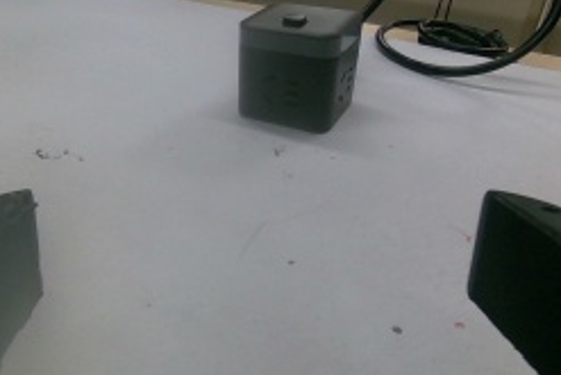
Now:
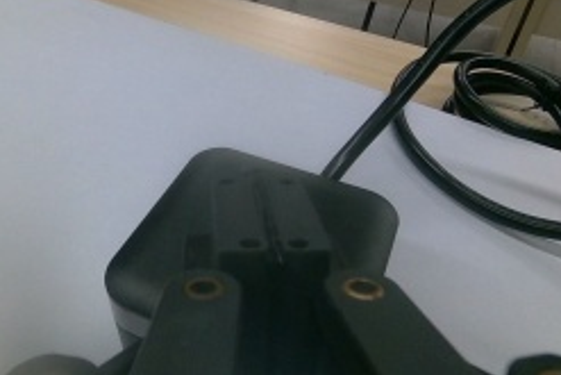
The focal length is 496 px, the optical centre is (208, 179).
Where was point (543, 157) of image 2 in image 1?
[466, 57]
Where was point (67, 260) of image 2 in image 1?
[195, 83]
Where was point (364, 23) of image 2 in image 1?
hidden
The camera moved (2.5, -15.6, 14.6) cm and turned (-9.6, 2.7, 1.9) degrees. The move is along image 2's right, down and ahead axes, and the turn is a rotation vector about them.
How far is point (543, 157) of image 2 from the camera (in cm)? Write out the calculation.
Same point in image 1: (466, 57)
Lens distortion: small
Corrected for the turn = (466, 57) rotated by (9.6, -2.7, -1.9) degrees = (445, -40)
Disparity in y = -40 − 157 = -197 px
Pixels from centre = -40 − 179 = -219 px
Depth = (focal length × move down − pixels from centre × move ahead) / disparity = (496 × (-15.6) − (-219) × 14.6) / (-197) = (-7737.6 − (-3197.4)) / (-197) = -4540.2 / (-197) = 23.0 cm
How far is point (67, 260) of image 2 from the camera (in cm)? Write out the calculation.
Same point in image 1: (195, 83)
Lens distortion: small
Corrected for the turn = (195, 83) rotated by (9.6, -2.7, -1.9) degrees = (166, -6)
Disparity in y = -6 − 260 = -266 px
Pixels from centre = -6 − 179 = -185 px
Depth = (focal length × move down − pixels from centre × move ahead) / disparity = (496 × (-15.6) − (-185) × 14.6) / (-266) = (-7737.6 − (-2701)) / (-266) = -5036.6 / (-266) = 18.9 cm
